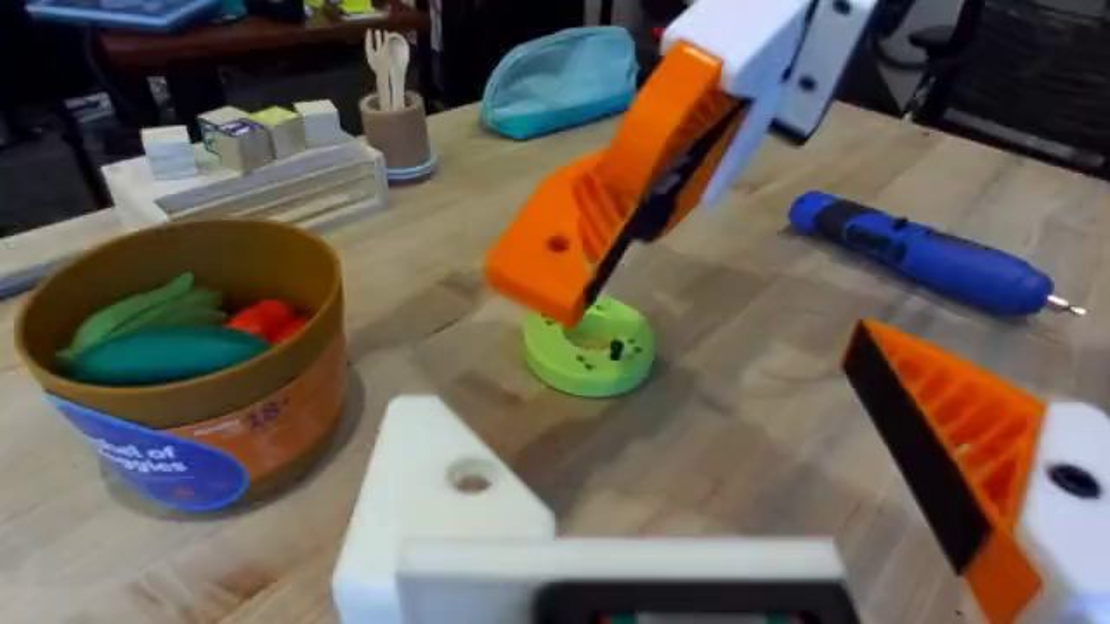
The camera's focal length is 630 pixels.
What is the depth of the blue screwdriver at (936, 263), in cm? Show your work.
Real size ≈ 4.4 cm
Edges: (929, 286), (946, 234)
Size in pixels = √((946 - 929)² + (286 - 234)²) = 55 px
Depth = focal length · real size / size in pixels = 630 · 4.4 / 55 = 50.4 cm
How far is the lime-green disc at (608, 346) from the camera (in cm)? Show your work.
Real size ≈ 8.6 cm
Edges: (530, 366), (653, 336)
Size in pixels = √((653 - 530)² + (366 - 336)²) = 127 px
Depth = focal length · real size / size in pixels = 630 · 8.6 / 127 = 42.7 cm
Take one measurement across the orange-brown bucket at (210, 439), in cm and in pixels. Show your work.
Real size ≈ 15.2 cm
Edges: (174, 226), (190, 510)
Size in pixels = √((190 - 174)² + (510 - 226)²) = 284 px
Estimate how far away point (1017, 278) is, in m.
0.474
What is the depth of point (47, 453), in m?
0.340
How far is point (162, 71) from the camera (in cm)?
125.2
